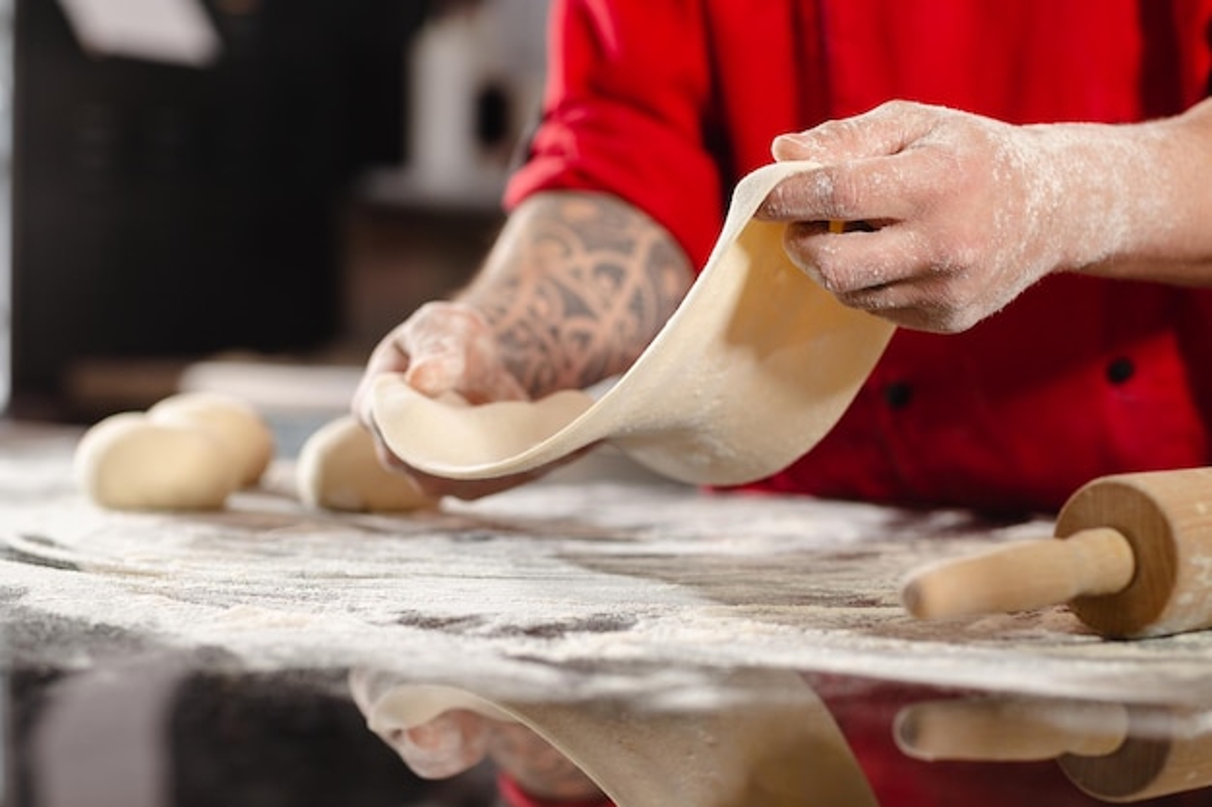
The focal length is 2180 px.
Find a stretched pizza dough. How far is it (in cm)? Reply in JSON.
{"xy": [682, 384], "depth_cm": 106.4}
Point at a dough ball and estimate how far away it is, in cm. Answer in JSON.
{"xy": [153, 465], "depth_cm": 132.1}
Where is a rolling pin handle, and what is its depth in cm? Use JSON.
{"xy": [1023, 575], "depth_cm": 89.5}
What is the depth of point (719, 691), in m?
0.860
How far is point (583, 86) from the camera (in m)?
1.448
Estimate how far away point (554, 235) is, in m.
1.387
